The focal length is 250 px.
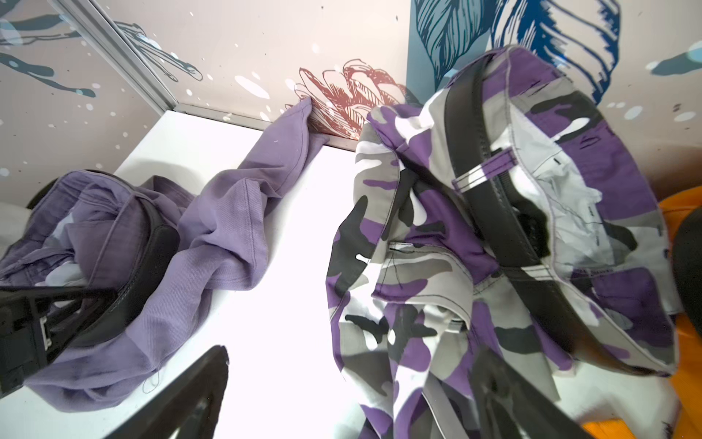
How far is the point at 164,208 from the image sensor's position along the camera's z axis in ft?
1.086

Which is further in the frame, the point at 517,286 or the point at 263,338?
the point at 263,338

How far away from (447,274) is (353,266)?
9.1 cm

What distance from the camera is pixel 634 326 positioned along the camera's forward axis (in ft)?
0.740

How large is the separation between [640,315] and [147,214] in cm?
55.1

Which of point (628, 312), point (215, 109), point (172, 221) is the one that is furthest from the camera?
point (215, 109)

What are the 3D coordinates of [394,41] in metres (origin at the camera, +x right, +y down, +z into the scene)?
(0.054, -0.195, 0.294)

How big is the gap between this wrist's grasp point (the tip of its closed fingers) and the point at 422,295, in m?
0.123

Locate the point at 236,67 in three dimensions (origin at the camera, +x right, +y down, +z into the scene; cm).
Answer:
(-19.2, -23.8, 42.0)

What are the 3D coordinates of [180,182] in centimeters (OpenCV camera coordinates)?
(-30.0, -5.7, 43.6)

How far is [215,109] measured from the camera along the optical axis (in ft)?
1.768

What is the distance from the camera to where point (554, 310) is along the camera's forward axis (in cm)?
18.7

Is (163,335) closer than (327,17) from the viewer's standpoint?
Yes

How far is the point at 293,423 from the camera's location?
0.260 meters

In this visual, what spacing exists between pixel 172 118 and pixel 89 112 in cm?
13.2

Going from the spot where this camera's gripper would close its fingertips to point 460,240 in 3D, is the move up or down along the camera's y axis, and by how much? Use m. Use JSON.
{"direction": "up", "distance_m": 0.030}

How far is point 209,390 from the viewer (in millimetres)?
83

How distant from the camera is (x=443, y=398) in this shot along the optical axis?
0.210 metres

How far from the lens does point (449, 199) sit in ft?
0.799

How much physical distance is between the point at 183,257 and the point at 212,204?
6.7 cm

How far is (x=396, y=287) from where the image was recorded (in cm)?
22.9

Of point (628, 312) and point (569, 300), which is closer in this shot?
point (569, 300)

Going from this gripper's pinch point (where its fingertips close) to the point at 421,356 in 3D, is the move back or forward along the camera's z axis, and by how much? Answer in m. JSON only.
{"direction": "forward", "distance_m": 0.079}

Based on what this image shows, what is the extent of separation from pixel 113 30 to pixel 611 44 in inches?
28.58

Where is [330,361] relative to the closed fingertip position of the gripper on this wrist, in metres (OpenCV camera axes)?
(-0.021, 0.103, 0.184)

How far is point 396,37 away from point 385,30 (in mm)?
15

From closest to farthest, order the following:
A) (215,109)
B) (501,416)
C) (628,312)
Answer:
(501,416), (628,312), (215,109)
